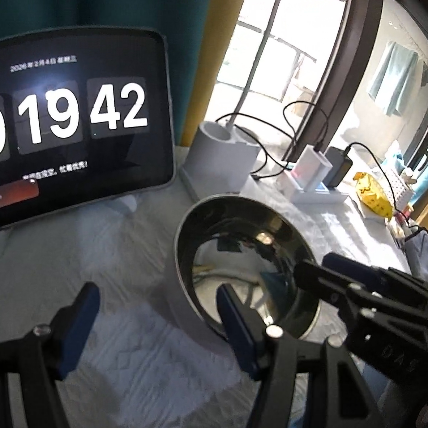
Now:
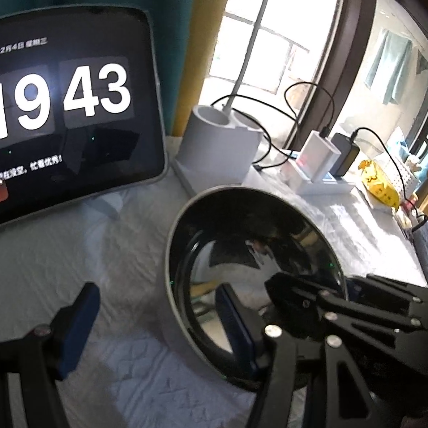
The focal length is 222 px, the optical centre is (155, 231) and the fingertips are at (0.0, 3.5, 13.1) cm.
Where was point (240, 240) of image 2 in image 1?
[237, 240]
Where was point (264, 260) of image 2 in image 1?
[257, 259]
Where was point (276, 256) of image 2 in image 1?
[267, 256]
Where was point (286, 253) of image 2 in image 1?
[275, 254]
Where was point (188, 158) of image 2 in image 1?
[193, 167]
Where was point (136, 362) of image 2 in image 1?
[144, 336]
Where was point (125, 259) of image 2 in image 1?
[138, 251]
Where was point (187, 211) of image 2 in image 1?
[191, 213]
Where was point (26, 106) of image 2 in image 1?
[58, 116]
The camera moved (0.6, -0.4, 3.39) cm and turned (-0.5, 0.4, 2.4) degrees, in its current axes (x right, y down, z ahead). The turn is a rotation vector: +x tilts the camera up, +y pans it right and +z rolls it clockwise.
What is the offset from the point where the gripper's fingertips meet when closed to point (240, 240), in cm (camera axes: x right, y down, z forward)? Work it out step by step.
In image 1: (237, 240)
Lens distortion: small
Without the rotation = (237, 240) rotated by (0.5, -0.4, -2.4) degrees = (235, 235)
Disparity in x = 235 - 240 = -5 px, too small to triangulate
Depth ≈ 15.3 cm
Right of the camera ≈ 6.1 cm
Down from the camera ≈ 0.6 cm
From the fingertips = (right, down, depth) - fingertips = (6.1, 0.6, 15.3) - (0.0, 3.5, 13.1) = (6.1, -2.9, 2.2) cm
Between the fingers? no
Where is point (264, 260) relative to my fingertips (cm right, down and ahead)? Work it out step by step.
In image 1: (257, 259)
Lens distortion: too large to triangulate
Depth ≈ 15.1 cm
Right of the camera ≈ 8.2 cm
Down from the camera ≈ 2.2 cm
From the fingertips = (right, down, depth) - fingertips = (8.2, 2.2, 15.1) - (0.0, 3.5, 13.1) = (8.2, -1.3, 2.0) cm
Between the fingers? no
